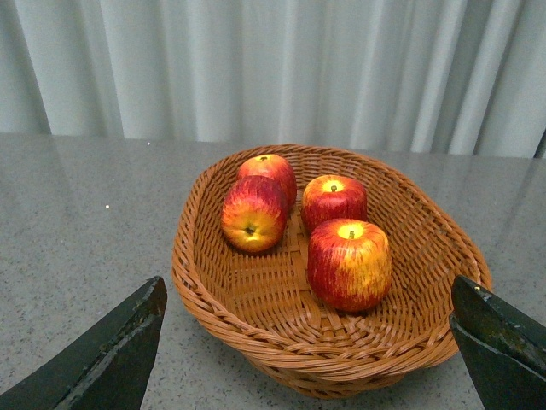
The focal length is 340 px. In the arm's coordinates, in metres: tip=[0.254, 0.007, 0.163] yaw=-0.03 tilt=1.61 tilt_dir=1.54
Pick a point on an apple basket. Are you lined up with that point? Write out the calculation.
Apple basket: at (254, 301)
Going straight down, the gripper lands: below the image
Gap right in the image ≈ -0.019 m
Gap up in the image ≈ 0.137 m
Image right, in the arm's axes = (cos(yaw), sin(yaw)) = (cos(-0.03), sin(-0.03)) = (1.000, -0.030)
Image up, in the arm's axes = (-sin(yaw), cos(yaw)) = (0.030, 1.000)
Move = gap right × image right + gap up × image up = -0.019 × (1.000, -0.030) + 0.137 × (0.030, 1.000) = (-0.015, 0.138) m
Goal = tip + move = (0.254, 0.007) + (-0.015, 0.138) = (0.239, 0.145) m
Length of the move = √((-0.015)² + 0.138²) = 0.139 m
Lined up (within 0.02 m)? 0.139 ≥ 0.02, so no
